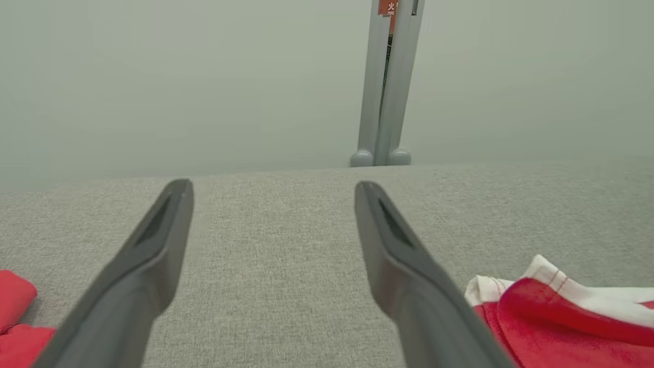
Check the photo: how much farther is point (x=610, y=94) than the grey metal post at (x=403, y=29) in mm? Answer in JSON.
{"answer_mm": 122}
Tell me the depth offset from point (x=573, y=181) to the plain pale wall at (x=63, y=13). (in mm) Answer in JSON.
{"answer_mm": 107}
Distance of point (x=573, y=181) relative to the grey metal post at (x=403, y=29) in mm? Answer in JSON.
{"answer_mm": 339}
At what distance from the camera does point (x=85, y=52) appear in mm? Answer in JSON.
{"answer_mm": 549}
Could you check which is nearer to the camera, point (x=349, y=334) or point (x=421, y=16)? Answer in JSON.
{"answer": "point (x=349, y=334)"}
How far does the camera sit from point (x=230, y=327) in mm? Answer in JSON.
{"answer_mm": 225}
